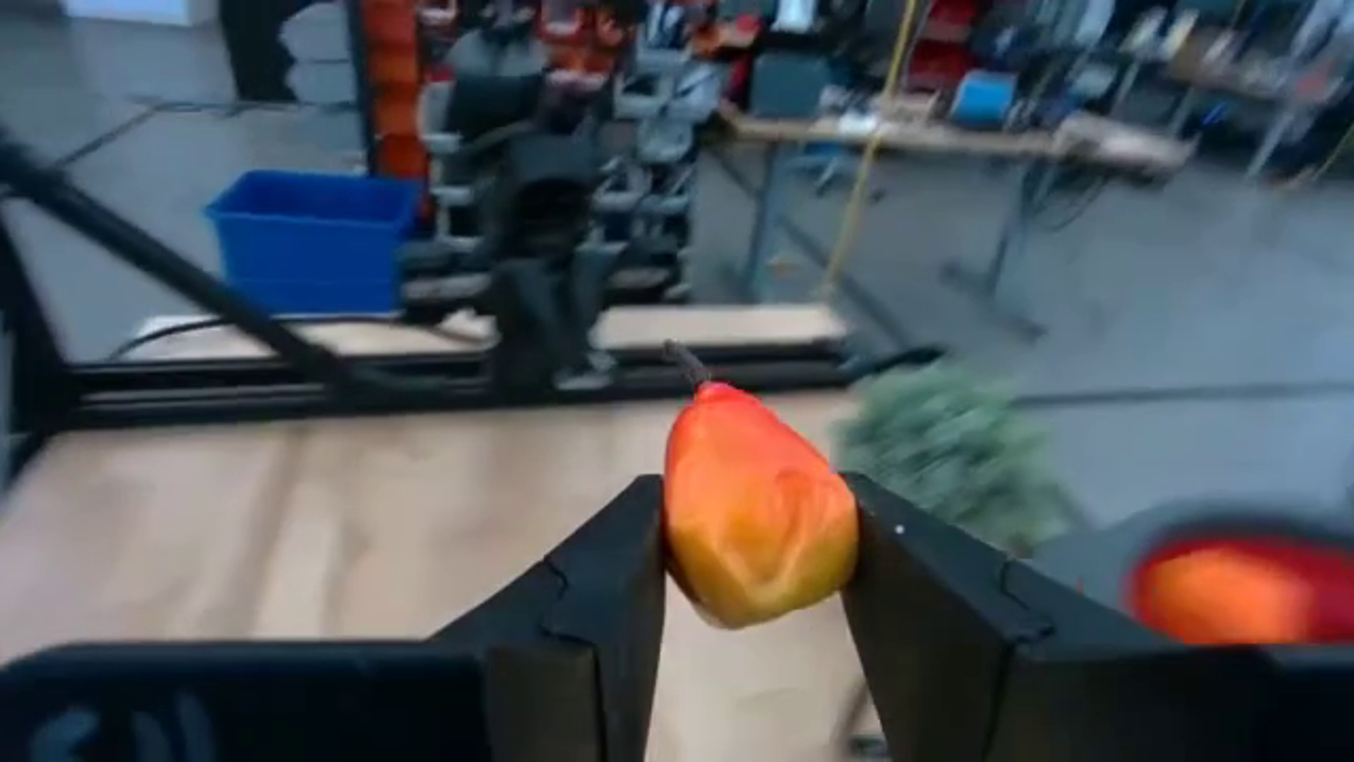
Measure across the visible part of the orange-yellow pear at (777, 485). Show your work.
Actual size ≈ 2.5 cm
Endpoints: (663, 485), (847, 485)
Size in the image = 847 - 663 = 184 px
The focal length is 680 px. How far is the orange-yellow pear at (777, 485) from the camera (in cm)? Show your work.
Depth = focal length * actual size / size in the image = 680 * 2.5 / 184 = 9.2 cm
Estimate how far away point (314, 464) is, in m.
0.534
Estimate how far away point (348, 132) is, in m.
2.558
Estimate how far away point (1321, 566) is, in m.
0.262
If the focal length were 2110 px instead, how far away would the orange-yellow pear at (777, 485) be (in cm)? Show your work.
Depth = focal length * actual size / size in the image = 2110 * 2.5 / 184 = 28.7 cm
